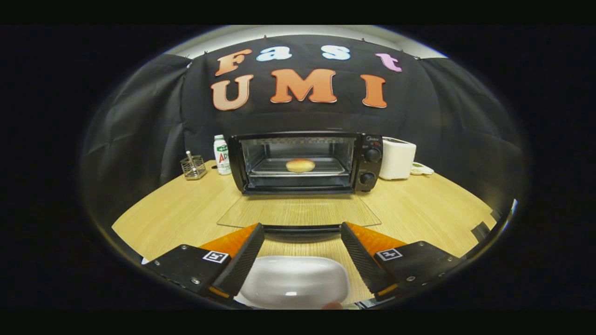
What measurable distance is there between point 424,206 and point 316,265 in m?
0.34

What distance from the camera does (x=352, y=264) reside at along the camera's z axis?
0.571 feet

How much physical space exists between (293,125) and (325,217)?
68.6cm

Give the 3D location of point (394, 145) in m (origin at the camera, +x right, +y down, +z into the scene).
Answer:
(0.297, -0.094, 0.410)

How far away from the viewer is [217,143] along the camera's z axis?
50.5cm

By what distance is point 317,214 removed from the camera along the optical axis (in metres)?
0.31

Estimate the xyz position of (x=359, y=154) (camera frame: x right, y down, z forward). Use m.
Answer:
(0.130, -0.042, 0.321)

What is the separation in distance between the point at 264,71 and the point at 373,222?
39.99 inches

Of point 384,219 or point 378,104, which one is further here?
point 378,104

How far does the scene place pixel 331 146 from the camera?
1.696 ft

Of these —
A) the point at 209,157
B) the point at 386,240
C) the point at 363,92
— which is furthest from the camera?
the point at 209,157

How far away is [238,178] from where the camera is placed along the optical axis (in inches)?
13.85

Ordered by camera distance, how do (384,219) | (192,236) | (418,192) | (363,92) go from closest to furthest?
(192,236) → (384,219) → (418,192) → (363,92)

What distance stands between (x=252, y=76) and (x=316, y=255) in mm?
1038

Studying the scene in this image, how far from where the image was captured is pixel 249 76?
716 mm

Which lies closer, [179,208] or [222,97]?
[179,208]

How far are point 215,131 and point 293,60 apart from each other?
74.5 centimetres

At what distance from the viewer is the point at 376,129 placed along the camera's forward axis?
810 millimetres

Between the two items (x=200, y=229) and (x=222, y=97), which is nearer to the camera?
(x=200, y=229)

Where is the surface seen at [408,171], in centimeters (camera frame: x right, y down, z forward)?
(37.9, 0.3, 43.8)

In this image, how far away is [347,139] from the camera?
0.33m

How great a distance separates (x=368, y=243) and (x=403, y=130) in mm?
995

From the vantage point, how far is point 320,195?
1.318ft
